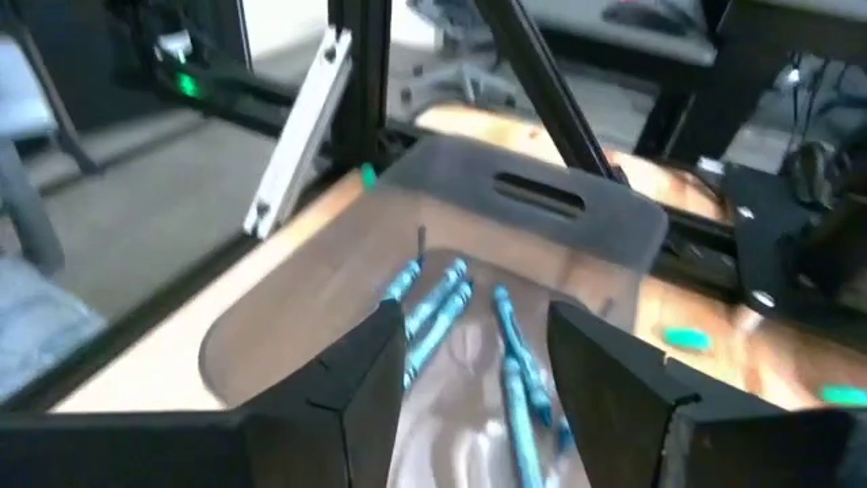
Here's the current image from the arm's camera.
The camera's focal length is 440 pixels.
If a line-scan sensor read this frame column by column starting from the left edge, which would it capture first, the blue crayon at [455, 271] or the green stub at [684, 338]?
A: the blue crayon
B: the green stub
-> A: the blue crayon
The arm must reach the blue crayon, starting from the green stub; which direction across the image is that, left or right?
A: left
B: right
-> A: left
